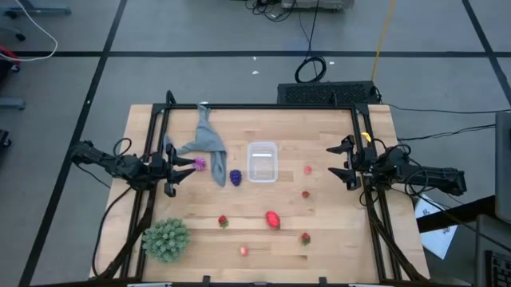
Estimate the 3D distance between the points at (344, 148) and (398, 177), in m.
0.199
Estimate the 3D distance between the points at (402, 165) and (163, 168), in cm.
80.4
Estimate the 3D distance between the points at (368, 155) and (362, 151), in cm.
2.0
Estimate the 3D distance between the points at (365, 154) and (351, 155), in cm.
6.6
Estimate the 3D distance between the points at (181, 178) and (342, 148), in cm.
54.9
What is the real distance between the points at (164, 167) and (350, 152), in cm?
62.2
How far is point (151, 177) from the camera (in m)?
0.834
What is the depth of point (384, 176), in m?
0.871
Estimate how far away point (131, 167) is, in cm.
76.2
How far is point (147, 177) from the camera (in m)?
0.833
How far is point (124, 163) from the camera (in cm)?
77.0
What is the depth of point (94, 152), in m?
0.884
